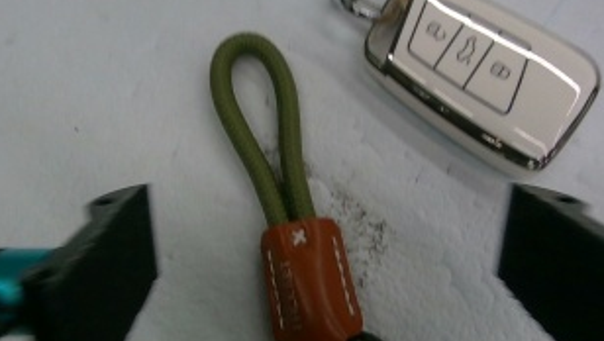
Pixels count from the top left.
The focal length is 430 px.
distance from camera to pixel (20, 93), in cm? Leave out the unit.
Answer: 14.7
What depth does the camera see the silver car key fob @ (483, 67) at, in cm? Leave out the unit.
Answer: 12.7
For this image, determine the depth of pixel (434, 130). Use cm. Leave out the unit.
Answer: 13.9
